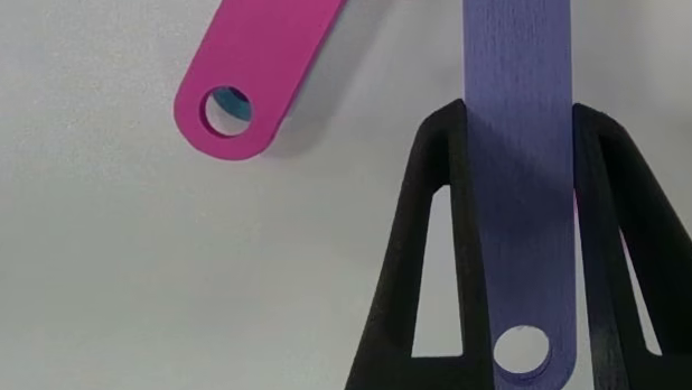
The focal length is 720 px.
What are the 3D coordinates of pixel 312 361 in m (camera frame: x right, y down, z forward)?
(-0.006, 0.035, 0.160)

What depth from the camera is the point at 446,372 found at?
0.260ft

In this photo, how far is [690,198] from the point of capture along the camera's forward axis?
0.147 meters

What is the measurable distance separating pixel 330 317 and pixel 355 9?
0.065m

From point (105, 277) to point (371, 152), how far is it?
2.37 inches

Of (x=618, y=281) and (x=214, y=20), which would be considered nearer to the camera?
(x=618, y=281)

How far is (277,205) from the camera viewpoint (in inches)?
6.07

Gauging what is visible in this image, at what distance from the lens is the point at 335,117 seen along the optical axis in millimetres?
150

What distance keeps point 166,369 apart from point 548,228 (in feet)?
0.292

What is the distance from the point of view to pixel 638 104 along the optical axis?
14.4 cm

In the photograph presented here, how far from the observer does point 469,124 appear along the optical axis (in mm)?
117

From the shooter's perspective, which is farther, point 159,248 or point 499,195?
point 159,248

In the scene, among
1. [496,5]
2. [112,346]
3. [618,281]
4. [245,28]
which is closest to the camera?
[618,281]

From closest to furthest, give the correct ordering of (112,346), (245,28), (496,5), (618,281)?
1. (618,281)
2. (496,5)
3. (245,28)
4. (112,346)

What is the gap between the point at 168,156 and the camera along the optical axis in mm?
154

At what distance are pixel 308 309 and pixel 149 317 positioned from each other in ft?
0.108

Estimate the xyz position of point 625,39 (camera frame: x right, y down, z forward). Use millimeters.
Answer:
(58, -32, 142)

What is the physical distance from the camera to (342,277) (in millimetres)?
156

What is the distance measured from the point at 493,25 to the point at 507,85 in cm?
1.0

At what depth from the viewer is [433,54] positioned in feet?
0.480

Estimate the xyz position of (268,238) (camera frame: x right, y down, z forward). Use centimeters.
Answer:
(-1.5, 0.9, 15.6)

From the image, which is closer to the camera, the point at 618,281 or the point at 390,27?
the point at 618,281

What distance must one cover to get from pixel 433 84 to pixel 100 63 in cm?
6.7
